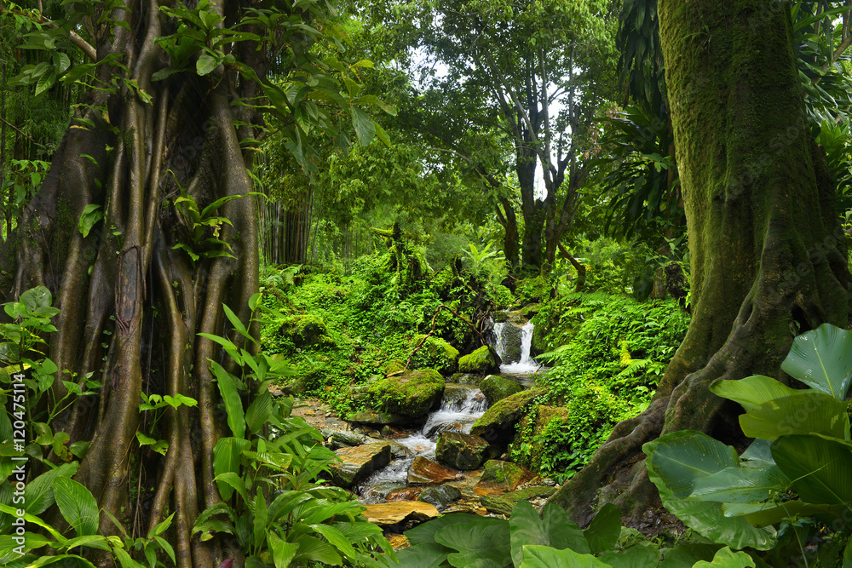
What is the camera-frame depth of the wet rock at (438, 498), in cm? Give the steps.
Edges: (420, 498), (461, 495)
Physical span across the view ~ 38.8 cm
Span in pixels = sqrt((461 - 420)**2 + (498 - 495)**2) = 41 px
Focal length ~ 490 px
Distance = focal length * physical span / span in pixels = 490 * 38.8 / 41 = 463.7 cm
